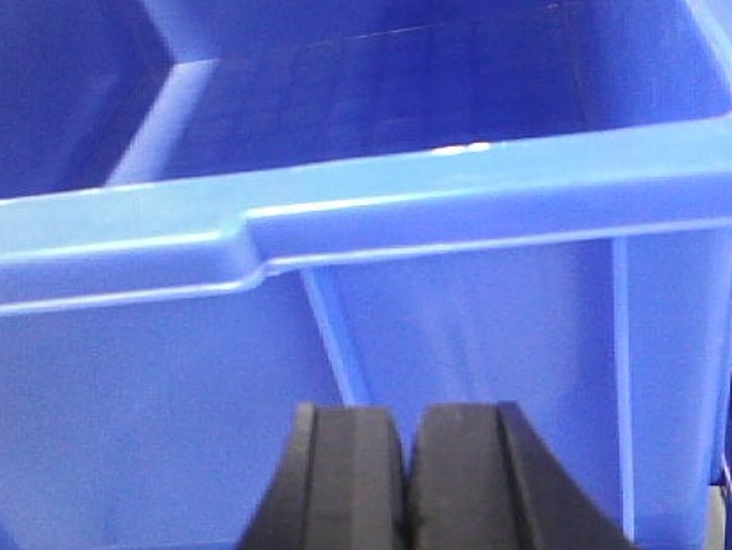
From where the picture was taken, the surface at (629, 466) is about 0.234 metres away.
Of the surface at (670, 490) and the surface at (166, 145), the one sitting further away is the surface at (166, 145).
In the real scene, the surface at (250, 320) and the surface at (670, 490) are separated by 0.124 metres, point to point.
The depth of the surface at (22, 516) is 0.272 metres.
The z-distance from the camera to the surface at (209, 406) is 0.233 metres.
